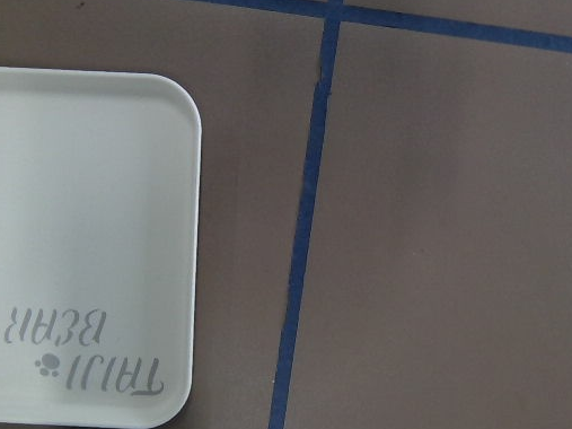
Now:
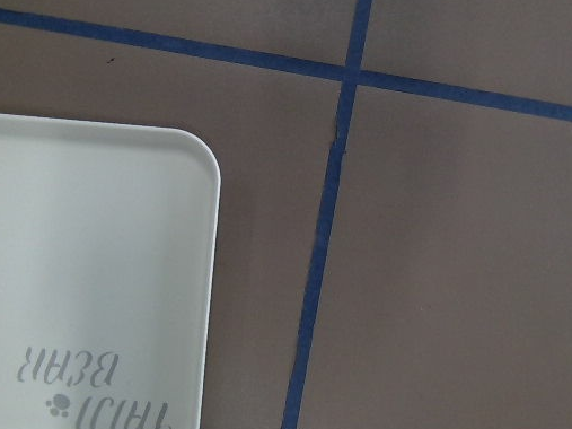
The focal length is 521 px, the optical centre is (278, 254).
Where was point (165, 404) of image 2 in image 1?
[156, 360]
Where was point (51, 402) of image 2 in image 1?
[40, 362]
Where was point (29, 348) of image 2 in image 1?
[15, 308]
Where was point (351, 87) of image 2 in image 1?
[334, 24]
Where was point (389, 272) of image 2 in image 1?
[380, 217]
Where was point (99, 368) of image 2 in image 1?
[87, 326]
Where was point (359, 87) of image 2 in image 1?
[343, 24]
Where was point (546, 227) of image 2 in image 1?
[541, 165]
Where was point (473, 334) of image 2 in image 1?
[467, 278]
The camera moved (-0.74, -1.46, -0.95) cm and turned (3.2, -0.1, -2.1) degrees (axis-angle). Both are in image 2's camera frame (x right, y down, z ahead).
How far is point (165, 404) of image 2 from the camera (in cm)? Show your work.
Match in image 1: (156, 360)
Lens distortion: small
With the camera's turn undone = (156, 360) rotated by (-3.2, 0.1, 2.1) degrees = (151, 386)
Disparity in y = 386 − 404 = -18 px
Pixels from centre = 386 − 254 = 132 px
Depth = (focal length × move down − pixels from centre × move ahead) ÷ disparity = (521 × (-1.46) − 132 × (-0.95)) ÷ (-18) = (-760.66 − (-125.4)) ÷ (-18) = -635.26 ÷ (-18) = 35.3 cm
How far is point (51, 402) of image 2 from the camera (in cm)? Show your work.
Match in image 1: (40, 362)
Lens distortion: small
With the camera's turn undone = (40, 362) rotated by (-3.2, 0.1, 2.1) degrees = (34, 384)
Disparity in y = 384 − 402 = -18 px
Pixels from centre = 384 − 254 = 130 px
Depth = (focal length × move down − pixels from centre × move ahead) ÷ disparity = (521 × (-1.46) − 130 × (-0.95)) ÷ (-18) = (-760.66 − (-123.5)) ÷ (-18) = -637.16 ÷ (-18) = 35.4 cm
